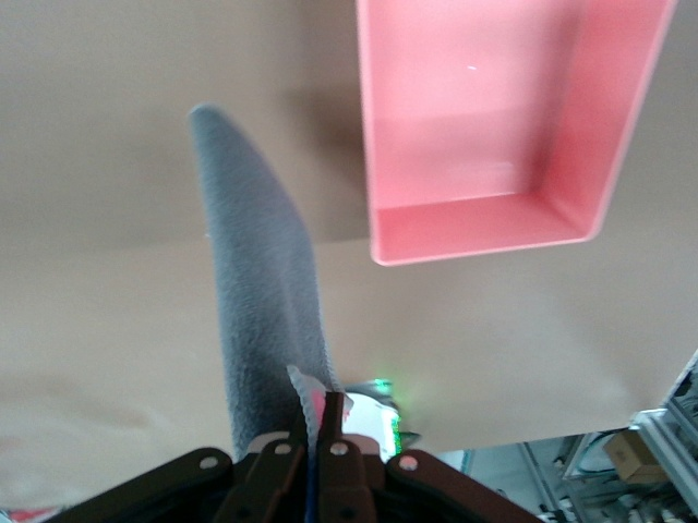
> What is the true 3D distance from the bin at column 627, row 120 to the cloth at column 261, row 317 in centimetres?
38.6
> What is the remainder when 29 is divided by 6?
The remainder is 5.
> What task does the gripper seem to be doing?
Handling a piece of cloth
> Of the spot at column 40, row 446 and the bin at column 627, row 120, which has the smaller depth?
bin at column 627, row 120
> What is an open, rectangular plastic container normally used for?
Holding or storing things
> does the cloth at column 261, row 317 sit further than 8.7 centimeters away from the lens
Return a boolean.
True
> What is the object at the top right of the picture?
It is an empty pink plastic bin.
